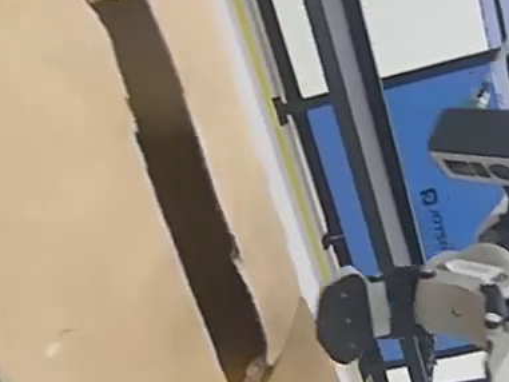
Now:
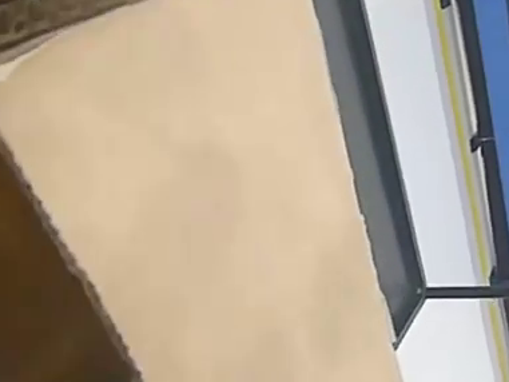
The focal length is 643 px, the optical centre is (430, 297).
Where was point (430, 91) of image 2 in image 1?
[280, 196]
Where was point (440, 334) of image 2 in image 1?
out of view
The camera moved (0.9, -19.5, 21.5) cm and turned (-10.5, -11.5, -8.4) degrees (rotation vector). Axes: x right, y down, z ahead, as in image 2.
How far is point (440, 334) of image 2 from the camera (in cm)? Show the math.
In image 1: out of view, so can't triangulate
Depth by eye ≈ 270.5 cm
